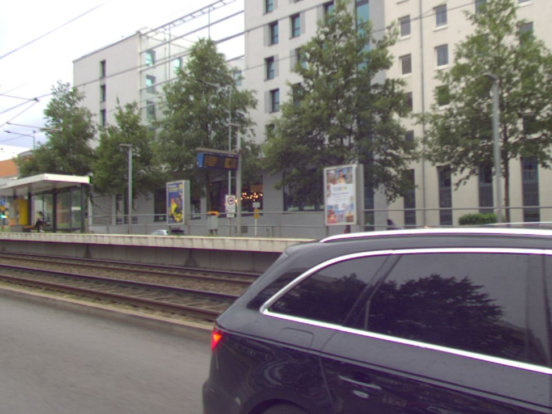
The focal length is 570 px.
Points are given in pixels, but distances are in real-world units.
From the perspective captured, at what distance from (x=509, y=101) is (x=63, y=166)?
143ft

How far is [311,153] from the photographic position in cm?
3054

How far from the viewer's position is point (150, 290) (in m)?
13.6

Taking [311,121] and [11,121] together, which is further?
[311,121]

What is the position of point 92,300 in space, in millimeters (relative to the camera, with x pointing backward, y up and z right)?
(-12355, -1907, -3833)

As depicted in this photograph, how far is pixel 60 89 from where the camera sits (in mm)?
62418

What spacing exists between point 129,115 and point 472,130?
3539 centimetres

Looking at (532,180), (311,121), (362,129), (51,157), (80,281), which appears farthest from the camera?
(51,157)

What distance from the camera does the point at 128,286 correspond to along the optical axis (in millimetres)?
14371

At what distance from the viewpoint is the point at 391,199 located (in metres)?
32.4

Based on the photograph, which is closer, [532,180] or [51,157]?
[532,180]

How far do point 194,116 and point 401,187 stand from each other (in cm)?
1707

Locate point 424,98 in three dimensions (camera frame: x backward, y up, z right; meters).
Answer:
(-37.92, 7.24, 10.16)

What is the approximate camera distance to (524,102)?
2660 cm

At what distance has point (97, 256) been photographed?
26.7 m

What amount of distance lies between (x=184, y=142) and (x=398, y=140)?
1729 cm

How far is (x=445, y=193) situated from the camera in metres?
36.8

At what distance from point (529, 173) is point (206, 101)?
2443cm

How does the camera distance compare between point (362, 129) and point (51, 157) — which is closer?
point (362, 129)

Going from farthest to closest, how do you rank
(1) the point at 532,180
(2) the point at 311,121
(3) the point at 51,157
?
(3) the point at 51,157 → (1) the point at 532,180 → (2) the point at 311,121

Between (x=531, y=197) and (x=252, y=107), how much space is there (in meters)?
22.4

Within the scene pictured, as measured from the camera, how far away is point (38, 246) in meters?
31.6

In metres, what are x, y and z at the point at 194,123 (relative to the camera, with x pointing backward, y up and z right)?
(-42.05, 5.92, -5.80)
